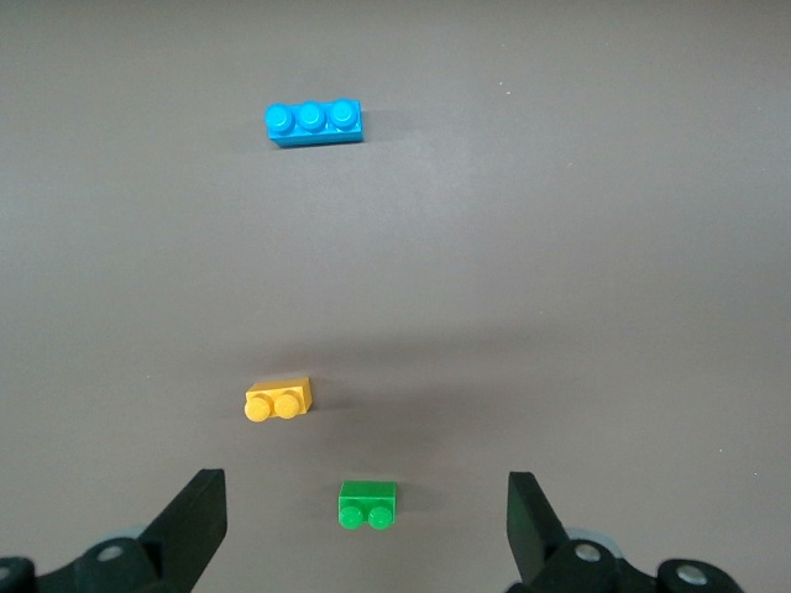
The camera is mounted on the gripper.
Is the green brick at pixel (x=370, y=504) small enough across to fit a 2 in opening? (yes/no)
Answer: no
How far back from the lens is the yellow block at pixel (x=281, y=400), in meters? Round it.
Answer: 0.50 m
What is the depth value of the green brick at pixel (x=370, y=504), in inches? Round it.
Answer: 21 in
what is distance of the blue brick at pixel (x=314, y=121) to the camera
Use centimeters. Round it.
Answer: 47 cm
